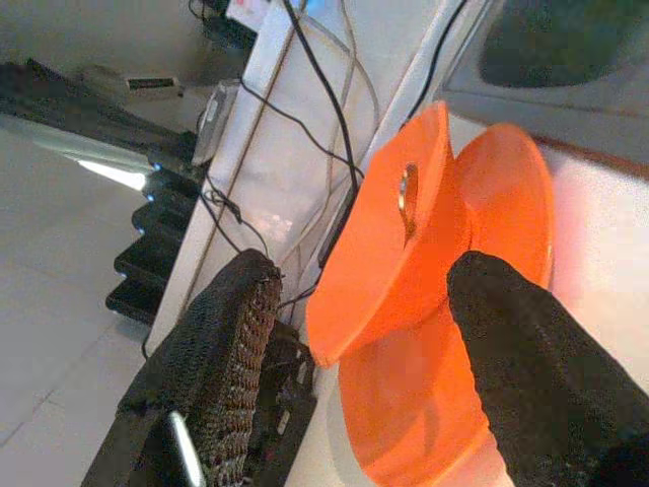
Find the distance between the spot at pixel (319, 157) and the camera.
That's 0.603 m.
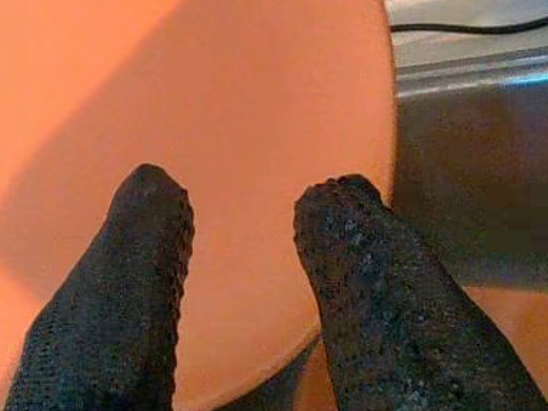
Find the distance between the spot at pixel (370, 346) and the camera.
That's 0.074 m.
